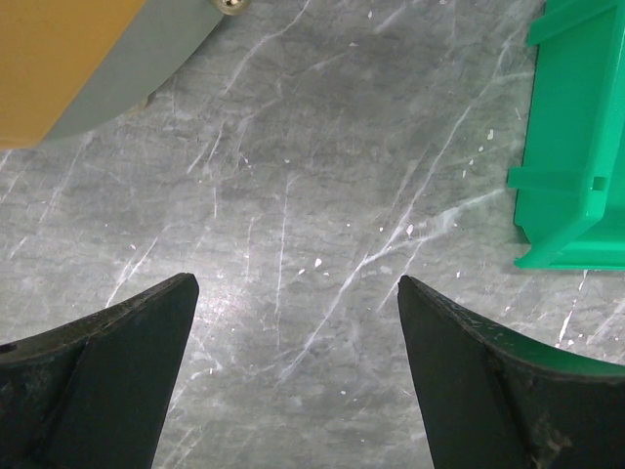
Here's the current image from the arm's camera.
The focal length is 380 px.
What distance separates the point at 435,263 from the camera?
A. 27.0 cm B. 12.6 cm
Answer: A. 27.0 cm
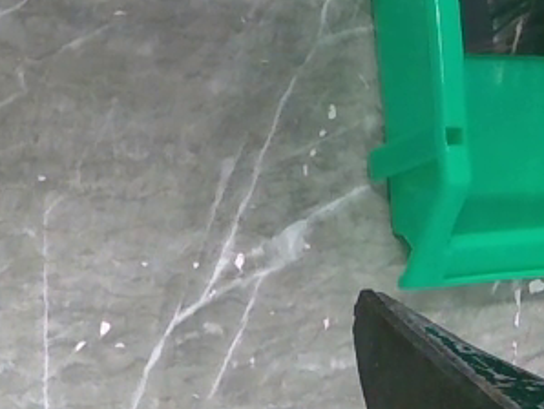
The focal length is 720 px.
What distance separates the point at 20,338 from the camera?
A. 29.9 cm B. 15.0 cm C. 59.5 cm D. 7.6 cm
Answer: A. 29.9 cm
